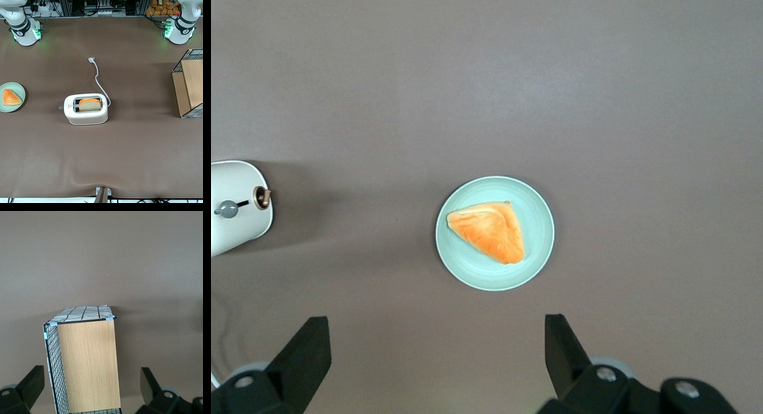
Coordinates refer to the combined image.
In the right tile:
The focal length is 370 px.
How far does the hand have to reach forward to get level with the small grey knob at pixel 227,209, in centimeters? 32.6 centimeters.
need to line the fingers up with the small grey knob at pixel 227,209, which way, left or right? Left.
